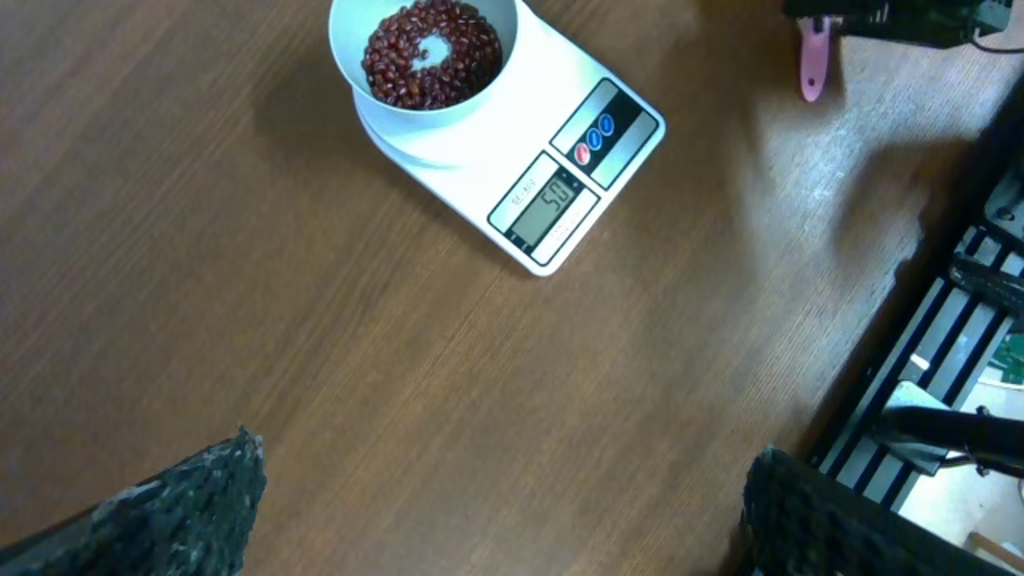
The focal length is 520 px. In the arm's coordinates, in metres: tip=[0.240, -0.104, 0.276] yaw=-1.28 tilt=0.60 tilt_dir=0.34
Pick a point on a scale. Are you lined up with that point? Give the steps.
Scale: pixel (528, 154)
Spot straight below the gripper: (523, 390)
Offset right in the picture ~ 0.004 m
Offset up in the picture ~ 0.169 m
Picture right, in the arm's axes = (cos(yaw), sin(yaw)) = (cos(-1.28), sin(-1.28)) = (0.287, -0.958)
Picture up, in the arm's axes = (-sin(yaw), cos(yaw)) = (0.958, 0.287)
Move = offset right * picture right + offset up * picture up = 0.004 * (0.287, -0.958) + 0.169 * (0.958, 0.287) = (0.163, 0.045) m
Target = tip + move = (0.240, -0.104) + (0.163, 0.045) = (0.403, -0.059) m
Distance to move = sqrt(0.163**2 + 0.045**2) = 0.169 m
Lined up (within 0.02 m)? 0.169 >= 0.02, so no
